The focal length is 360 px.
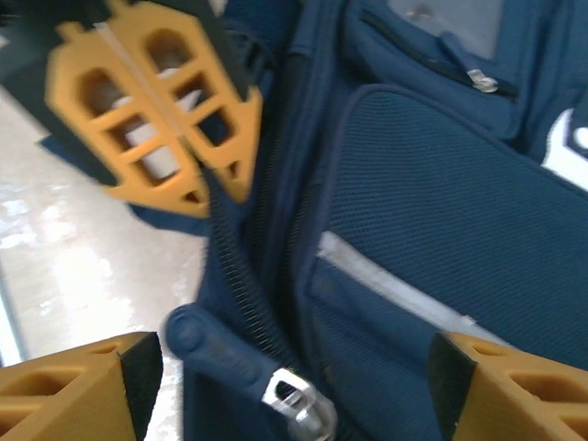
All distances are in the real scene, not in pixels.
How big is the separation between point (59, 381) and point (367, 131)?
12.9 cm

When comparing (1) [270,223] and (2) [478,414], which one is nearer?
(2) [478,414]

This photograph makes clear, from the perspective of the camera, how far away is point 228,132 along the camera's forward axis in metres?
0.11

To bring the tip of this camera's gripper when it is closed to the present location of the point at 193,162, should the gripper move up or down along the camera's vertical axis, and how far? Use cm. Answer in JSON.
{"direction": "up", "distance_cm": 5.2}

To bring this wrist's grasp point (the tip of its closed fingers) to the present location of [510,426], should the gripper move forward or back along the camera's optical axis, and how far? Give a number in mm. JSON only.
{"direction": "back", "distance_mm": 33}

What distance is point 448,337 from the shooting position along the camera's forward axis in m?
0.09

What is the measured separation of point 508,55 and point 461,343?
0.22 metres

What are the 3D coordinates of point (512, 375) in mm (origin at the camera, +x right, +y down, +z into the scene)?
(43, 31, 70)

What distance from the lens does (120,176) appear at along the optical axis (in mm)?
93

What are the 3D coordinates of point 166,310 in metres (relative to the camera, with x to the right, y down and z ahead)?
(-0.084, 0.059, 0.233)

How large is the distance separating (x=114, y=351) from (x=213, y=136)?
0.203ft

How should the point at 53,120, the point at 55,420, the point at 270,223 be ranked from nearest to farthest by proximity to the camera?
1. the point at 55,420
2. the point at 53,120
3. the point at 270,223

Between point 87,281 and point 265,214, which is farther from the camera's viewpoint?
point 87,281

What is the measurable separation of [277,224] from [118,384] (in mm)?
76

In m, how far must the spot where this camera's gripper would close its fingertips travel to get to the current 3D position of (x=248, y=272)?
0.03

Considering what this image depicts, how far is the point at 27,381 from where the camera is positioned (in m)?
0.07

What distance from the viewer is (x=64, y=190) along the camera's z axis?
0.792 feet

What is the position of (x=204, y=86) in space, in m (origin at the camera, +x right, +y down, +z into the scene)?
(-0.025, -0.036, 0.098)

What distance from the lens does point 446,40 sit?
0.697 ft

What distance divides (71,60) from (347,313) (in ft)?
0.35

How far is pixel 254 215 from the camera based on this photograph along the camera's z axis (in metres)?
0.14

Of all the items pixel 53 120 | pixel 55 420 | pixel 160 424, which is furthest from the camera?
pixel 160 424

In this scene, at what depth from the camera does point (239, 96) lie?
0.10 m

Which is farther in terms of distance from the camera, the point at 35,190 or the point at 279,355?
the point at 35,190

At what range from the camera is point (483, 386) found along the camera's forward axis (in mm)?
69

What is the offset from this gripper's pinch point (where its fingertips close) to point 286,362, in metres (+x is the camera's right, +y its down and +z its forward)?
(-0.003, 0.002, 0.002)

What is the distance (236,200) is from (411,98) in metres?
0.10
